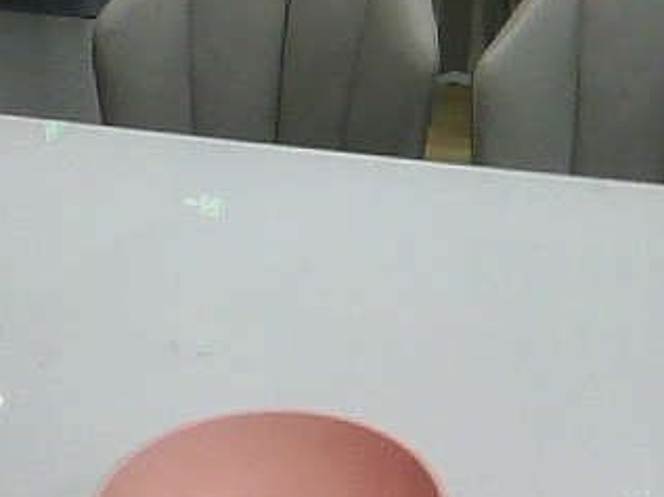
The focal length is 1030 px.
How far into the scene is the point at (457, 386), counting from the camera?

approx. 58 cm

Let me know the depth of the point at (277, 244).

approx. 76 cm

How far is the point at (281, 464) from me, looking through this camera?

approx. 43 cm

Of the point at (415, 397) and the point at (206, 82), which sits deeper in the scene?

the point at (206, 82)

